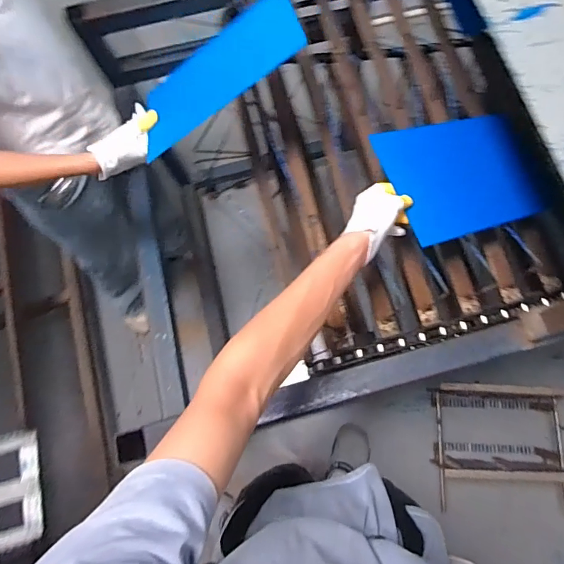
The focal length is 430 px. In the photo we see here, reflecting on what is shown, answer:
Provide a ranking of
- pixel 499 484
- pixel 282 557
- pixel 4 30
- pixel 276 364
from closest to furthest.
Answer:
pixel 282 557 < pixel 276 364 < pixel 4 30 < pixel 499 484

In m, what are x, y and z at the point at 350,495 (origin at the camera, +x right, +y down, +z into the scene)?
(0.099, 0.299, 0.611)

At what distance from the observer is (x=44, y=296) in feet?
4.978

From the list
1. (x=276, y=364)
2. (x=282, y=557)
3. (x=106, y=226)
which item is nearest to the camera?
(x=282, y=557)

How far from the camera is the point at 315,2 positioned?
3.119ft

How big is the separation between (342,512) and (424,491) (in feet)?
3.435

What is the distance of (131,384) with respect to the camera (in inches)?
63.50

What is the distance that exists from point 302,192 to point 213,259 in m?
0.998

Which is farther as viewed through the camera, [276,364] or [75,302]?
[75,302]

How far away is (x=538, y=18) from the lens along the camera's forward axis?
1.753ft

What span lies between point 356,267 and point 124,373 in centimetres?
129.2

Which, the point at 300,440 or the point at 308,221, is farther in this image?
the point at 300,440

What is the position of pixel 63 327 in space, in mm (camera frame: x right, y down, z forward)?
(-748, 151, 1567)

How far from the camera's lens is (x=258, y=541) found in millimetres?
382

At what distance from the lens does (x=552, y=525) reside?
4.547ft

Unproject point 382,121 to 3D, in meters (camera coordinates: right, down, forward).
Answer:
(0.210, -0.334, 0.858)

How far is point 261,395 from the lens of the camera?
0.437 meters

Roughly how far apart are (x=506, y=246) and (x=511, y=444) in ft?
3.320

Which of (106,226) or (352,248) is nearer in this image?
(352,248)

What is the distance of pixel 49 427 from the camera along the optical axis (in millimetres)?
1570

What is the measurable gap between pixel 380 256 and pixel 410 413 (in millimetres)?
972

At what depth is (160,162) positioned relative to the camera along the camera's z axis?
1.467 m

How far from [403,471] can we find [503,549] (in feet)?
1.302
